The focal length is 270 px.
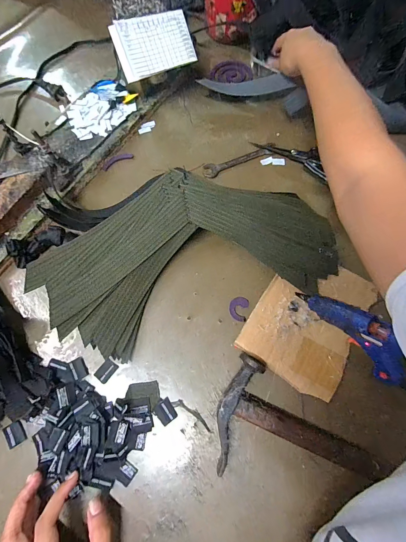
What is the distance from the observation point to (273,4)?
1.476 feet

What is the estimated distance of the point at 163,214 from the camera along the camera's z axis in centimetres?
32.4

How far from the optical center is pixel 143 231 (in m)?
0.329

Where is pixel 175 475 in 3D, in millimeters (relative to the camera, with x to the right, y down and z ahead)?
(-30, 228, 296)

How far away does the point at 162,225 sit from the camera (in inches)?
12.90

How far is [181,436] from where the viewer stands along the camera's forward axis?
305 millimetres

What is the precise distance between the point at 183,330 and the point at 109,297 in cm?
10.0

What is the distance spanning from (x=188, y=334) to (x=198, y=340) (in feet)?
0.050

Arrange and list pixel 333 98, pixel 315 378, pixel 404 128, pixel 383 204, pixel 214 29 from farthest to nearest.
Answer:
pixel 214 29 > pixel 404 128 > pixel 315 378 > pixel 333 98 > pixel 383 204

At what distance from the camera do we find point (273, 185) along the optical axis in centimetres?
41.0

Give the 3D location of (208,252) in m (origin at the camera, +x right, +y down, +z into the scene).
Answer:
(0.007, -0.025, 0.369)

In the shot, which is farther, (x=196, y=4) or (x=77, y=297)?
(x=196, y=4)

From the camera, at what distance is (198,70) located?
0.482 m

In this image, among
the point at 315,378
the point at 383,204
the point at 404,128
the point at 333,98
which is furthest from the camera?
the point at 404,128

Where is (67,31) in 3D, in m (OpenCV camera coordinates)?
(-0.271, -0.478, 0.530)

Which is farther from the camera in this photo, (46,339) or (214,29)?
(214,29)

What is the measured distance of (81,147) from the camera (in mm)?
406

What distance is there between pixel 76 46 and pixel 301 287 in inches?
23.25

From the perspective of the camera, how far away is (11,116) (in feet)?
1.445

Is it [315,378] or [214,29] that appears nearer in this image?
[315,378]

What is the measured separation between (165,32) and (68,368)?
0.460 meters

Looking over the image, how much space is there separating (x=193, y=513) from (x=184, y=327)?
7.72 inches

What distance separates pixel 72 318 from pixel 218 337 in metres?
0.173
